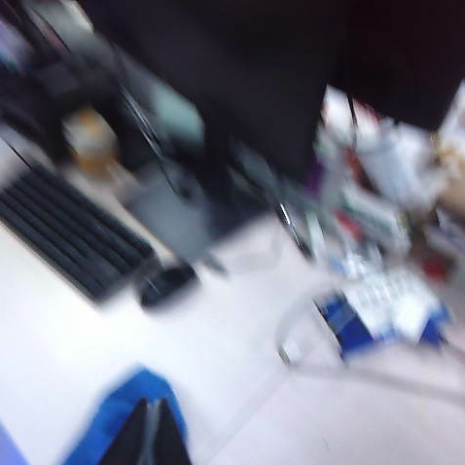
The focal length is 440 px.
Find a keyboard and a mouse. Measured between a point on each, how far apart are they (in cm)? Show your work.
Keyboard: at (66, 237), depth ≈ 77.9 cm
Mouse: at (166, 282), depth ≈ 71.7 cm
Difference in the image plane ≈ 19.4 cm
Depth difference = 77.9 - 71.7 = 6.2 cm
Distance = √(difference in the image plane² + depth difference²) = √(19.4² + 6.2²) = 20.4 cm
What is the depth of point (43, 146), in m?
0.92
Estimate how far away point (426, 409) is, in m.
0.61
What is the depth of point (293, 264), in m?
0.78
